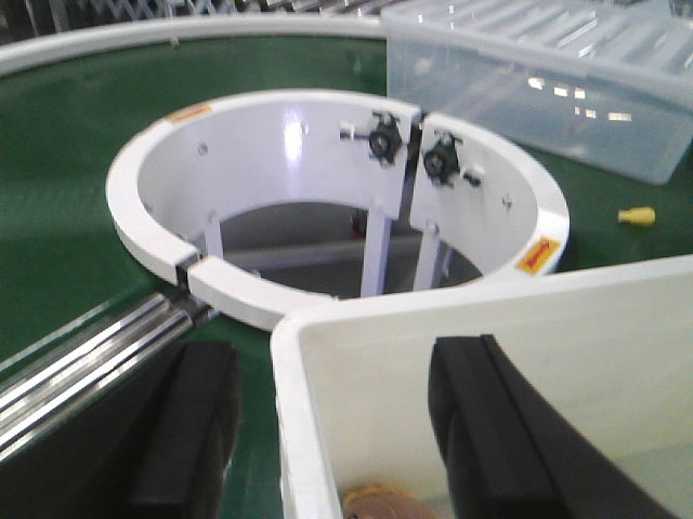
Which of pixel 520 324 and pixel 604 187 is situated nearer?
pixel 520 324

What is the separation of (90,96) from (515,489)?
3.841ft

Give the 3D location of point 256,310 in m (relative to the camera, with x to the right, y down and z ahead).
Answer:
(-0.079, 0.079, 0.558)

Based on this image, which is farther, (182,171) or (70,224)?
(182,171)

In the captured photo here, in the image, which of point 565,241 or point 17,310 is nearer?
point 17,310

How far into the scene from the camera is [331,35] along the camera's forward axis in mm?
1459

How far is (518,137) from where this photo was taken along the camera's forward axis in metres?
0.963

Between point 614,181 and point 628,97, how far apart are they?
0.436 ft

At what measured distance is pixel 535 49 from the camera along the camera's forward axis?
84.9 cm

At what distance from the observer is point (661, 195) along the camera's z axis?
83.1cm

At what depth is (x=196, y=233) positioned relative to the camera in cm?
102.6

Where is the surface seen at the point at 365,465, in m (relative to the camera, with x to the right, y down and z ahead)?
(0.024, 0.163, 0.380)

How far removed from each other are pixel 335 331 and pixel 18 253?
21.67 inches

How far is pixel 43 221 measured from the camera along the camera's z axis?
2.403ft

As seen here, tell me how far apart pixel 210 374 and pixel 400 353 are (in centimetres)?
22.0

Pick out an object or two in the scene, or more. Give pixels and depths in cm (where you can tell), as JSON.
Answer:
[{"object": "white ring fixture", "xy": [326, 195]}, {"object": "clear plastic bin", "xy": [563, 75]}, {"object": "plush", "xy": [374, 504], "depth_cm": 36.1}, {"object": "box", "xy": [488, 323], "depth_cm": 31.6}]

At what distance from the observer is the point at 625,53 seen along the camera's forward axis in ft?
2.788

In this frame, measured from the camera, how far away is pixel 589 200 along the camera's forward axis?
2.661 ft
